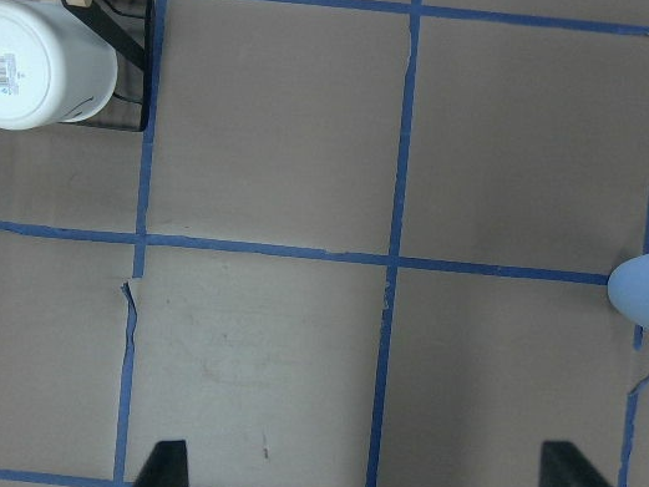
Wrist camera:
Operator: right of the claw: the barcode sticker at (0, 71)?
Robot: No
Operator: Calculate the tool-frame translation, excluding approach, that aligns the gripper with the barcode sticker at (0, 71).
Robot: Left 22.9 centimeters, up 15.0 centimeters
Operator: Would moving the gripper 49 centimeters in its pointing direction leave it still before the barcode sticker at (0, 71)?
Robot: No
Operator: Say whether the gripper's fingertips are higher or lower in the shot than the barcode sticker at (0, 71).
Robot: Lower
